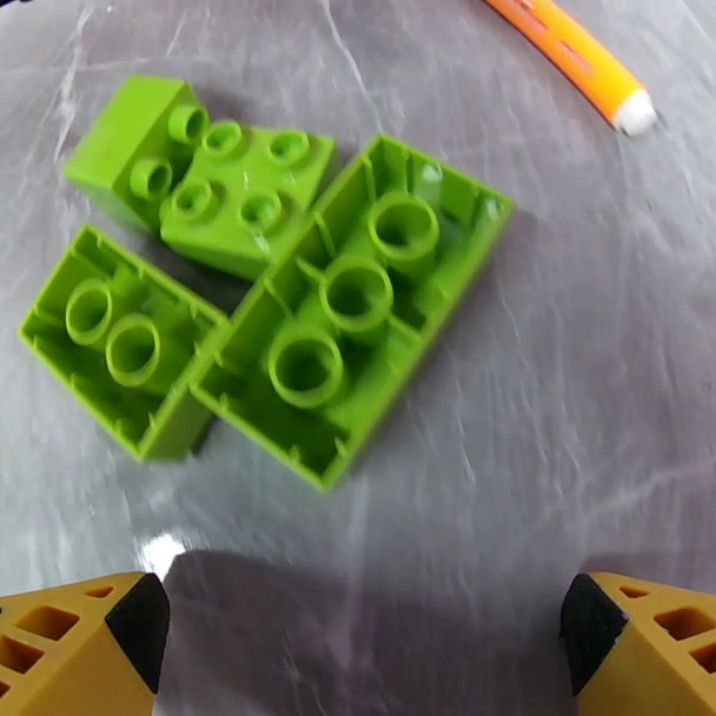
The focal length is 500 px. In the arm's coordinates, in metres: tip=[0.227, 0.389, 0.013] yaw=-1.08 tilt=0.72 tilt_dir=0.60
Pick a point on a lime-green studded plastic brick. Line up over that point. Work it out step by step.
Lime-green studded plastic brick: pixel (326, 337)
Going straight down, the gripper lands at: (374, 600)
Error right in the image: about -0.007 m
Error up in the image: about 0.051 m
Image right, in the arm's axes = (cos(yaw), sin(yaw)) = (cos(-1.08), sin(-1.08)) = (0.471, -0.882)
Image up, in the arm's axes = (-sin(yaw), cos(yaw)) = (0.882, 0.471)
Move = error right * image right + error up * image up = -0.007 * (0.471, -0.882) + 0.051 * (0.882, 0.471) = (0.042, 0.030) m
Goal = tip + move = (0.227, 0.389) + (0.042, 0.030) = (0.269, 0.419) m
Distance to move = sqrt(0.042^2 + 0.030^2) = 0.052 m
Lined up already (within 0.02 m)? 0.052 >= 0.02, so no
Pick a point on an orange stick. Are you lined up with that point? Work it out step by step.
Orange stick: pixel (618, 95)
Going straight down, the gripper lands at: (374, 600)
Error right in the image: about 0.068 m
Error up in the image: about 0.119 m
Image right, in the arm's axes = (cos(yaw), sin(yaw)) = (cos(-1.08), sin(-1.08)) = (0.471, -0.882)
Image up, in the arm's axes = (-sin(yaw), cos(yaw)) = (0.882, 0.471)
Move = error right * image right + error up * image up = 0.068 * (0.471, -0.882) + 0.119 * (0.882, 0.471) = (0.137, -0.004) m
Goal = tip + move = (0.227, 0.389) + (0.137, -0.004) = (0.364, 0.385) m
Distance to move = sqrt(0.137^2 + (-0.004)^2) = 0.137 m
Lined up (within 0.02 m)? 0.137 >= 0.02, so no
